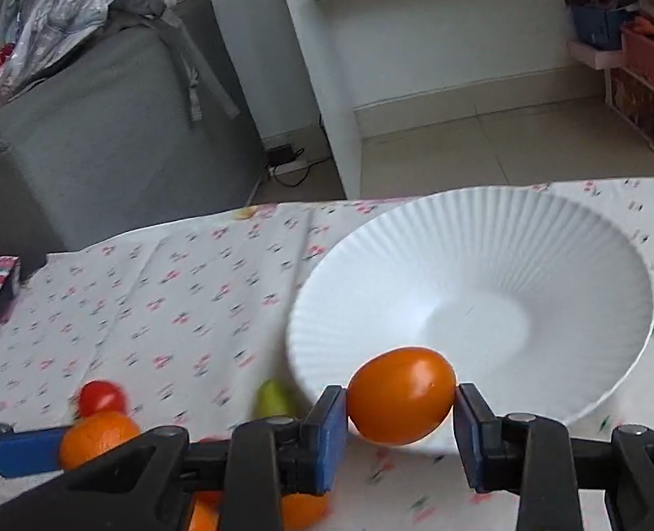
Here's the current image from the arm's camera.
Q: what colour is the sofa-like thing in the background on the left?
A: it's grey.
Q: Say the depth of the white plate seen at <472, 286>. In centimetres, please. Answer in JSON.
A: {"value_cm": 32.8}
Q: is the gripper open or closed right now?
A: closed around an item
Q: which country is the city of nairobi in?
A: kenya
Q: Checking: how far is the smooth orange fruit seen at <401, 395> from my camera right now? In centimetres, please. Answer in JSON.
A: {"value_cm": 13.9}
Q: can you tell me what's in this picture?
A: a black and blue gripper is holding a shiny orange oval item next to a white ridged plate on a patterned cloth, with more fruit or veg nearby.
